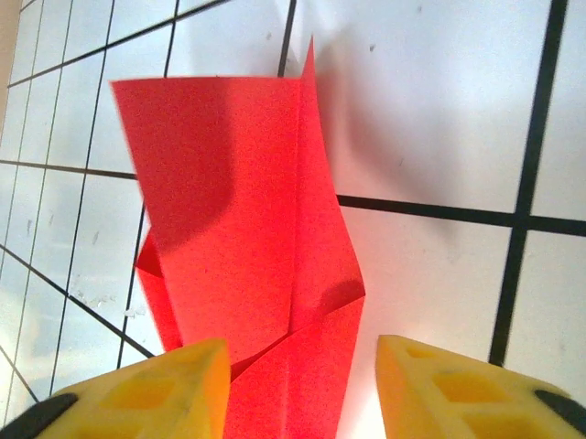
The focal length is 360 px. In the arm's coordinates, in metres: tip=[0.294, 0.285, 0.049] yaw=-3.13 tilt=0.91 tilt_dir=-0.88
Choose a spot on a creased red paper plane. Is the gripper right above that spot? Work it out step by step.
Creased red paper plane: at (248, 210)
Going straight down, the gripper lands at: (346, 346)
Gap right in the picture ≈ -0.029 m
Gap up in the picture ≈ 0.044 m
Picture right, in the arm's axes = (cos(yaw), sin(yaw)) = (cos(-3.13), sin(-3.13)) = (-1.000, -0.012)
Picture up, in the arm's axes = (-sin(yaw), cos(yaw)) = (0.012, -1.000)
Move = gap right · picture right + gap up · picture up = -0.029 · (-1.000, -0.012) + 0.044 · (0.012, -1.000) = (0.030, -0.044) m
New position = tip + move = (0.294, 0.285) + (0.030, -0.044) = (0.324, 0.241) m
Distance to move = √(0.030² + (-0.044)²) = 0.053 m
Lined up (within 0.02 m)? 0.053 ≥ 0.02, so no
